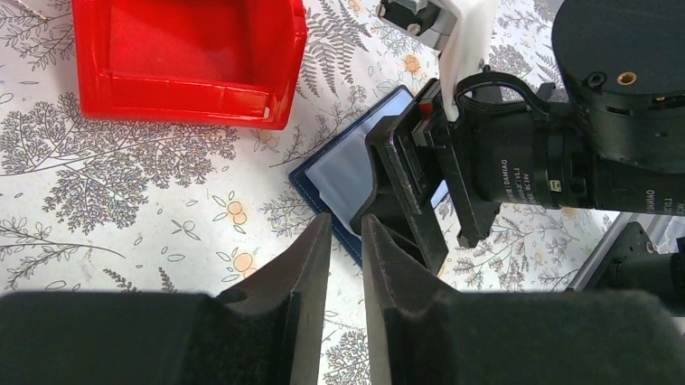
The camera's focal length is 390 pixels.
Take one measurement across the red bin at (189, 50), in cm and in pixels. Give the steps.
Actual size ≈ 12.0 cm
Edge pixels: (76, 40), (305, 40)
Size in pixels = 305 - 76 = 229 px
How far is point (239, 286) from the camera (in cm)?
8.1
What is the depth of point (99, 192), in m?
0.228
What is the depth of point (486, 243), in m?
0.365
